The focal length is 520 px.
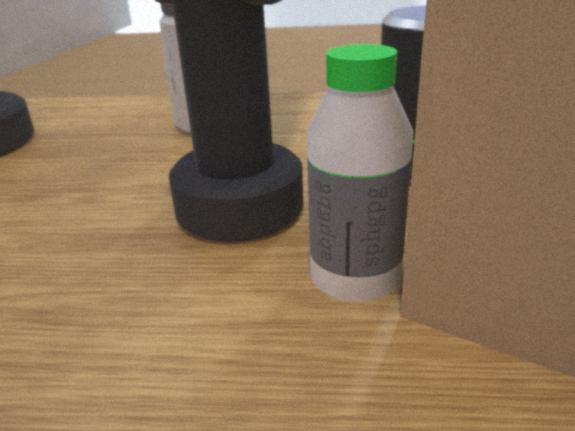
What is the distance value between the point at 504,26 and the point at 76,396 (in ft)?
0.70

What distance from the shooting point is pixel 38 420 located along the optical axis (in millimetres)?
204

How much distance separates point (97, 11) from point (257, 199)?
4860mm

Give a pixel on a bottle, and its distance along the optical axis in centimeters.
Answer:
(359, 176), 22.3 centimeters

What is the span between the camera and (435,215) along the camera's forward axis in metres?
0.21

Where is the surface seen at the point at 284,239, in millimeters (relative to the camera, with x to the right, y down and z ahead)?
(-2, 14, 311)

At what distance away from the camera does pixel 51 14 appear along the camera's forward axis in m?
3.94

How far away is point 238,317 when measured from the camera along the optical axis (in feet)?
0.82

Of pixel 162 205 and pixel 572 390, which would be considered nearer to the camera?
pixel 572 390

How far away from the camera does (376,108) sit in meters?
0.22

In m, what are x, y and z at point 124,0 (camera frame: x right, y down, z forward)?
(-1.551, -2.051, 4.927)

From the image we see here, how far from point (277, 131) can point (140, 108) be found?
172 mm

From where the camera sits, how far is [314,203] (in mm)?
245

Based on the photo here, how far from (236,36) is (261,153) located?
6.8cm

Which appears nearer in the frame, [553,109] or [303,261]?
[553,109]

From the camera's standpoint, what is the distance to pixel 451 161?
0.20 m

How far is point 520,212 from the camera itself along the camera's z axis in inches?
7.56

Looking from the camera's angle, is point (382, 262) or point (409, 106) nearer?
point (382, 262)
